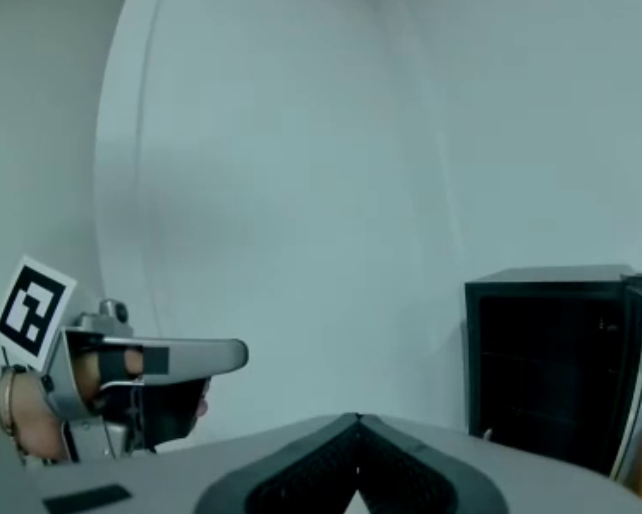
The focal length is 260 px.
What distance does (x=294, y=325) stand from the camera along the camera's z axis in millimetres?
676

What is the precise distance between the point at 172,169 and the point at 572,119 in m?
1.101

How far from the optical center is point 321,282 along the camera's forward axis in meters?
0.737

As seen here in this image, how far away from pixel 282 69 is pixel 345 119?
262mm

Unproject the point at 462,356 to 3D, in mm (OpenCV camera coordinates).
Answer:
(543, 380, 855)

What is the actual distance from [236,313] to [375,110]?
87.3 cm

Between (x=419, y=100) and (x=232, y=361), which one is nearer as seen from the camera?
(x=232, y=361)

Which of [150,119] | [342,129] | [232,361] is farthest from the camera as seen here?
[342,129]

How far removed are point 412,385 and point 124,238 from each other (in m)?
1.019

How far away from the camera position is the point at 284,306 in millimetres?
668

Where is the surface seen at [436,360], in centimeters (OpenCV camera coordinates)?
(48.1, 42.9, 95.6)

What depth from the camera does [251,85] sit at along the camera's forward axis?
0.683m

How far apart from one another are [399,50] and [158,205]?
3.958 feet

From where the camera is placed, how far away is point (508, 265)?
0.751m

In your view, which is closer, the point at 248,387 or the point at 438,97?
the point at 248,387

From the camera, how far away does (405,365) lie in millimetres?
883

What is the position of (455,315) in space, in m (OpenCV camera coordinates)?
(0.510, 0.216, 0.879)

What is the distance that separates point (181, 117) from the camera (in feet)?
1.896

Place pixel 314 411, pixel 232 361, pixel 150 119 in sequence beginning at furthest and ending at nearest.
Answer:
pixel 314 411 > pixel 150 119 > pixel 232 361

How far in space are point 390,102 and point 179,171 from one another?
864 mm

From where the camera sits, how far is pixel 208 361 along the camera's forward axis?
7.06 inches

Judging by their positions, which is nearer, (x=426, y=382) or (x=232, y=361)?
(x=232, y=361)

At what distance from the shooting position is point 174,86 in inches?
22.44
